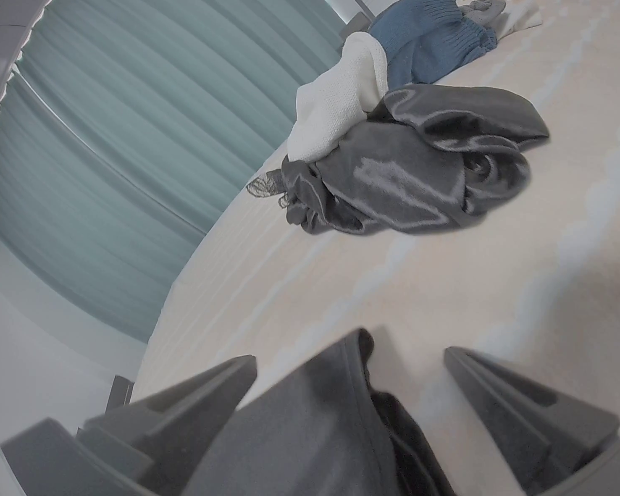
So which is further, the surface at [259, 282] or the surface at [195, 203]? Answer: surface at [195, 203]
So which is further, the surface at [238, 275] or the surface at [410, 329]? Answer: surface at [238, 275]
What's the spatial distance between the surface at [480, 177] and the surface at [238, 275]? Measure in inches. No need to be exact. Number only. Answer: 13
